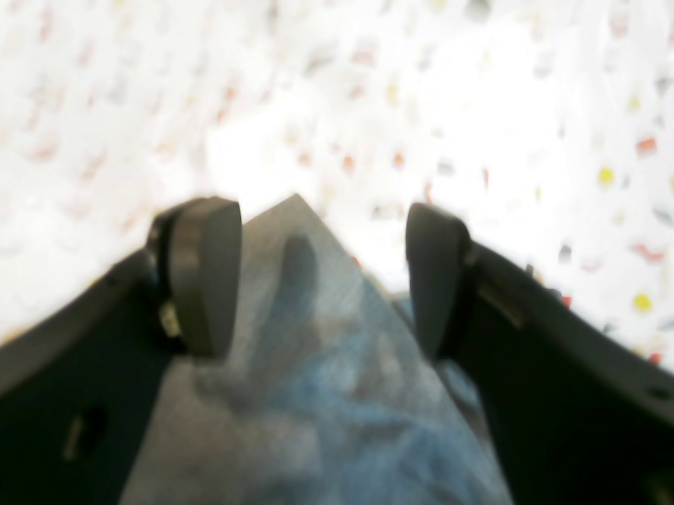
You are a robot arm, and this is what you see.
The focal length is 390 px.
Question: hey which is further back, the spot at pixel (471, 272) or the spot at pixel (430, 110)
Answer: The spot at pixel (430, 110).

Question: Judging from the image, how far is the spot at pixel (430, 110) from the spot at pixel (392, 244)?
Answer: 7.5cm.

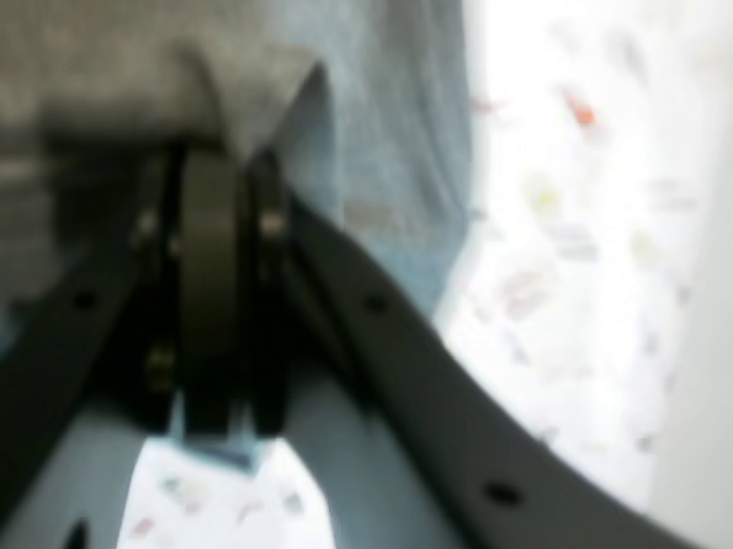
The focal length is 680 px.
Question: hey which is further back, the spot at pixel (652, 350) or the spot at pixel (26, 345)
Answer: The spot at pixel (652, 350).

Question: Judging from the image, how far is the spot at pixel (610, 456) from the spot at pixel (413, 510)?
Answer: 23.4cm.

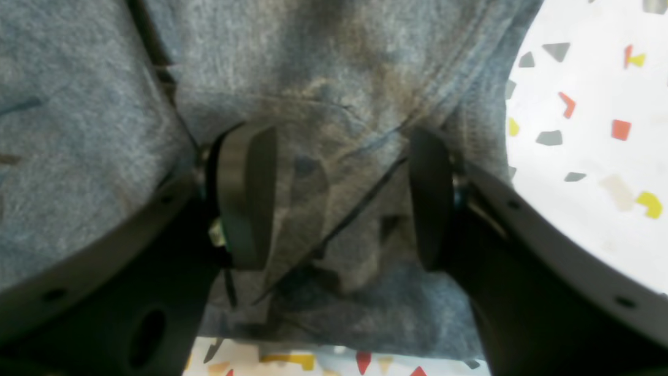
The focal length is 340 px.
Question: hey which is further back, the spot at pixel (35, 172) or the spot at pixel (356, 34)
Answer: The spot at pixel (35, 172).

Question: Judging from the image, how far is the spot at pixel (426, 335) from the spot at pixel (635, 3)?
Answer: 16.5cm.

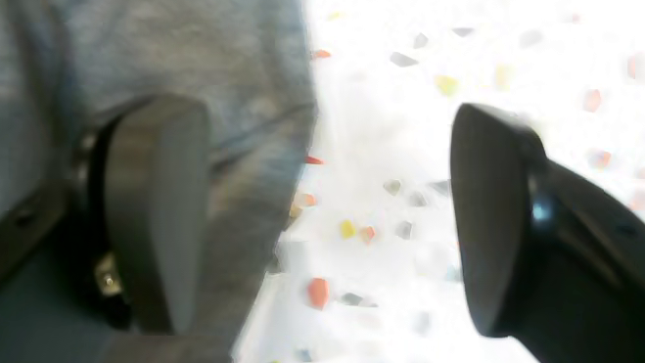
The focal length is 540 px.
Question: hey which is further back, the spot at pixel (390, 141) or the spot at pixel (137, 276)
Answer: The spot at pixel (390, 141).

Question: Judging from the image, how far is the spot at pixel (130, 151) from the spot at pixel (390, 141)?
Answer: 15.9cm.

